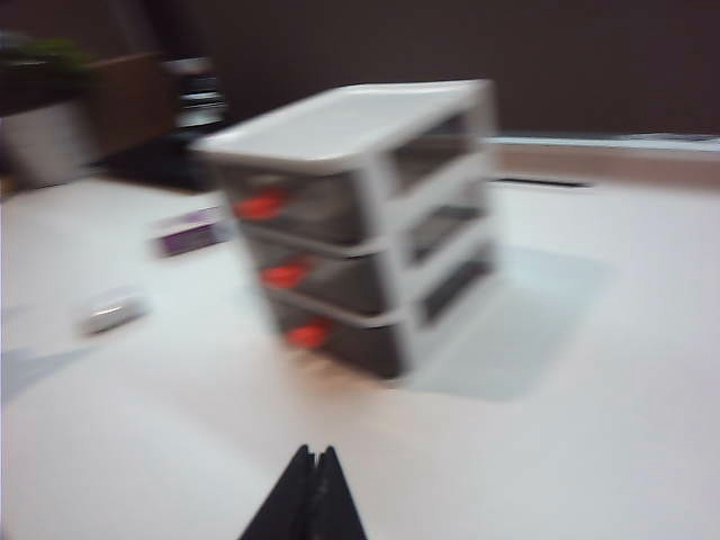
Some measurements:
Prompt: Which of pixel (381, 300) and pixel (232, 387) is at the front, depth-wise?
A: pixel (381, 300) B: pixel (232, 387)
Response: A

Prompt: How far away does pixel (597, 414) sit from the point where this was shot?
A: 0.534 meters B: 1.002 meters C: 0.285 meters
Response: C

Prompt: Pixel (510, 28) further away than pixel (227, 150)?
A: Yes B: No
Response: A

